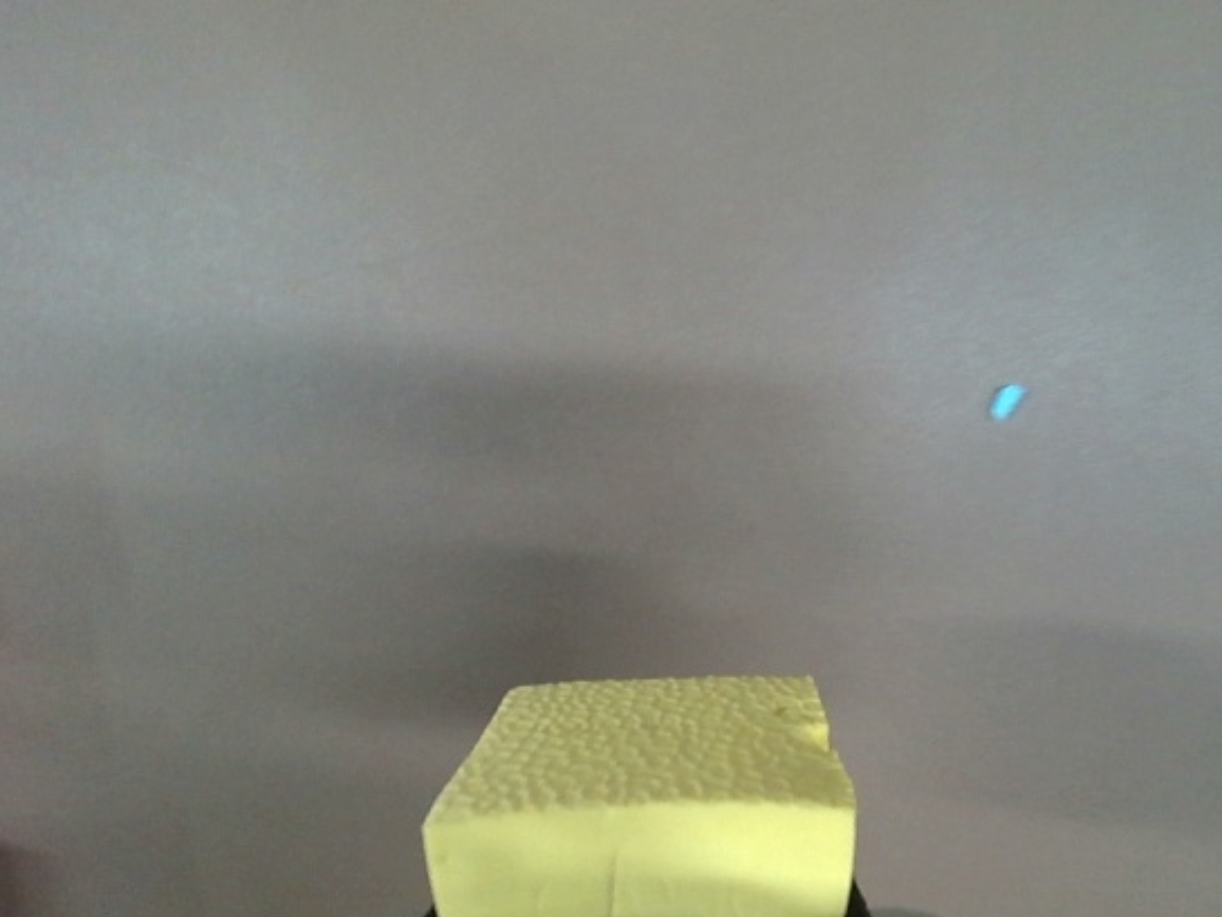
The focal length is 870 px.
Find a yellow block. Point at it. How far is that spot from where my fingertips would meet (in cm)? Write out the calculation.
Where the fingertips would meet: pixel (660, 857), depth ≈ 16.4 cm
Yellow block: pixel (640, 839), depth ≈ 11.3 cm
Ahead = object depth - fingertip depth = 11.3 - 16.4 = -5.1 cm
Right of the fingertips ≈ 0.1 cm
Down from the fingertips ≈ -2.1 cm
Distance = sqrt(ahead^2 + right^2 + down^2) = sqrt((-5.1)^2 + 0.1^2 + (-2.1)^2) = 5.5 cm
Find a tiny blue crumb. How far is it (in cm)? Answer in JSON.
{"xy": [1010, 397], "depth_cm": 29.3}
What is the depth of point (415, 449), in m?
0.317
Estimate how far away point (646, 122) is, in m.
0.289
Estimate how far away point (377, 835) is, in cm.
34.8
